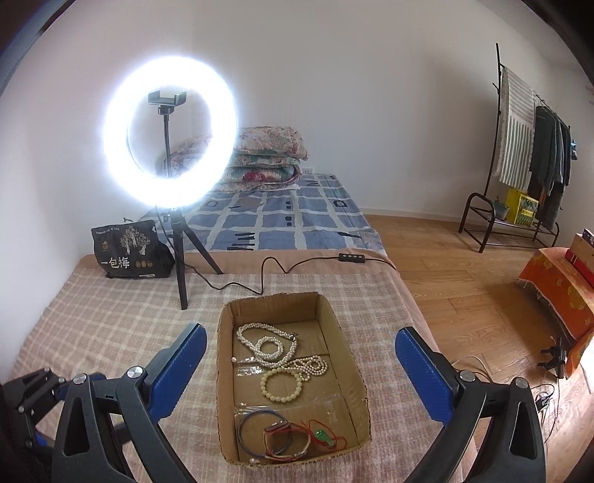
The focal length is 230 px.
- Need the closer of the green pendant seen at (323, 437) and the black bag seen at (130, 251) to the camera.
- the green pendant
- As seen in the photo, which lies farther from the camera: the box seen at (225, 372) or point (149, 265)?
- point (149, 265)
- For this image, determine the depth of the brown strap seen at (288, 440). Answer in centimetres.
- 22.1cm
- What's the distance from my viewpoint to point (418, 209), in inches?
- 66.8in
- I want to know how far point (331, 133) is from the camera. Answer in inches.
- 55.0in
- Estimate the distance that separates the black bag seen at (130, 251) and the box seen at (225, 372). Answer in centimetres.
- 40.7cm
